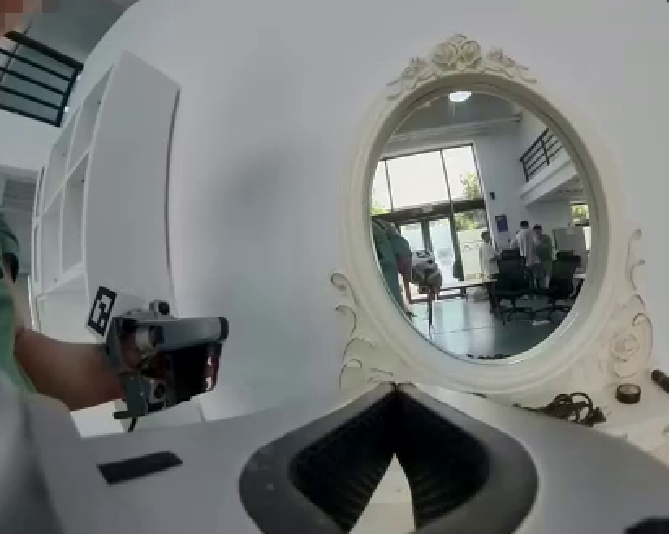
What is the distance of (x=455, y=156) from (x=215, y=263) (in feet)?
2.061

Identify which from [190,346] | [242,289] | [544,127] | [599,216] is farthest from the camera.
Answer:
[242,289]

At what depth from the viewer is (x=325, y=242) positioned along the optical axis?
50.9 centimetres

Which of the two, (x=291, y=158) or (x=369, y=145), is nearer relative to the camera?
(x=369, y=145)

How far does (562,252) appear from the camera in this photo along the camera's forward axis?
0.356 m

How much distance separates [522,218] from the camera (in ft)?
1.278

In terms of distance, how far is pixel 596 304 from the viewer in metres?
0.285

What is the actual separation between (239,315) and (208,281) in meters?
0.135

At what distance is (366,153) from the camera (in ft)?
1.452

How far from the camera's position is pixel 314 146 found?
515 mm

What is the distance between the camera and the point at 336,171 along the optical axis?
49.6 centimetres

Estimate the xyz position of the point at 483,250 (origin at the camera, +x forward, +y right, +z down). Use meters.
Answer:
(0.420, 0.288, -0.033)

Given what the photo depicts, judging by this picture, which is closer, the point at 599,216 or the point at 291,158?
the point at 599,216

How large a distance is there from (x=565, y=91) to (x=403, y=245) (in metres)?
0.475

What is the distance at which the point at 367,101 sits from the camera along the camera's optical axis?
461 mm

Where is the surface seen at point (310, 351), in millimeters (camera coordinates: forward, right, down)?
(532, -55, 185)

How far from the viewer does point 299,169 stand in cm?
53.0

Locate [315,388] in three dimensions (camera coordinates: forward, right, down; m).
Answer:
(0.533, -0.050, 0.276)

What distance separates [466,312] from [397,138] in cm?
38.1

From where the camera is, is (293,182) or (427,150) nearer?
(427,150)

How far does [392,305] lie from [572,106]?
545mm

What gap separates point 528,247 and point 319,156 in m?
0.479

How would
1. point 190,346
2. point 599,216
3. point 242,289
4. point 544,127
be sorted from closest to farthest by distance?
1. point 190,346
2. point 599,216
3. point 544,127
4. point 242,289
